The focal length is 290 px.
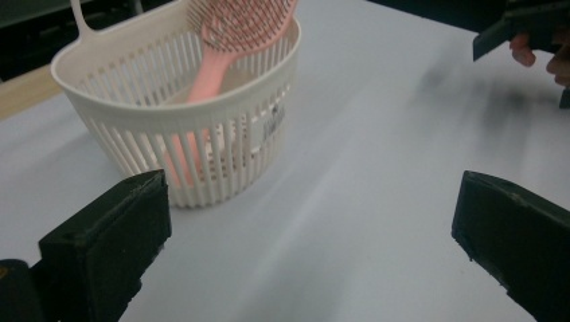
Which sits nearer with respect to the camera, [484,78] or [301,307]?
[301,307]

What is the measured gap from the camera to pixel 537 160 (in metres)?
0.284

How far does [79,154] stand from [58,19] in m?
1.899

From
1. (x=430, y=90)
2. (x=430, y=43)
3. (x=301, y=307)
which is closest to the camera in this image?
(x=301, y=307)

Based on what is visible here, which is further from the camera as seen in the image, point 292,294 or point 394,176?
point 394,176

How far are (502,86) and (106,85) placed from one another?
0.435 metres

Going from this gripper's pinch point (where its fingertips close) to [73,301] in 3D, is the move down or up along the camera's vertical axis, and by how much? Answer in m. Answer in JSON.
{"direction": "down", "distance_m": 0.020}

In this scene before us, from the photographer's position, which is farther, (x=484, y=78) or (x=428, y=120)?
(x=484, y=78)

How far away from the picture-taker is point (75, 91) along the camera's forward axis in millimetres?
147

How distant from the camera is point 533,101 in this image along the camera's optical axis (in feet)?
1.145

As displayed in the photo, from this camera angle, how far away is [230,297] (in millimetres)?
184

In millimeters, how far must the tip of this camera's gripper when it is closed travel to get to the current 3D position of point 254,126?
83

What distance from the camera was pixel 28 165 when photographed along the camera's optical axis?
0.782 ft

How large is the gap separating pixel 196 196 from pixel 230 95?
0.089 metres

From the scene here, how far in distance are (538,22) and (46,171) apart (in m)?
0.454

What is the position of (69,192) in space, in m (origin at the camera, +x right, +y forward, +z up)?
(-0.167, 0.225, -0.025)

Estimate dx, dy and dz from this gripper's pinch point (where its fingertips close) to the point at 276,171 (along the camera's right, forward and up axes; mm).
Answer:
(-17, 143, -3)

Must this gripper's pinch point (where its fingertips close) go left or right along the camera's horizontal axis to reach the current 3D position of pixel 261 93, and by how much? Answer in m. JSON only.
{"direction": "left", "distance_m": 0.024}

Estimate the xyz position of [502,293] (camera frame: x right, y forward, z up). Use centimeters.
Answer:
(14.9, 19.6, -9.0)

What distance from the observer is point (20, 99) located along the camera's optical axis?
1.018 ft

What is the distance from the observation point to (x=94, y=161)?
24.6 cm

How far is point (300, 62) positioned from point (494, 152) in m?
0.242

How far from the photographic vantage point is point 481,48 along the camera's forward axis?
295 mm

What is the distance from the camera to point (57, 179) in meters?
0.232

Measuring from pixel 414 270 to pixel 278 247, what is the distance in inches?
3.81

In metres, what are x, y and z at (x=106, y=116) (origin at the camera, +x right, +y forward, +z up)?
(-0.092, 0.151, 0.023)

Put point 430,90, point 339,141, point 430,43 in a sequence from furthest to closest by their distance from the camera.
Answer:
point 430,43 > point 430,90 > point 339,141
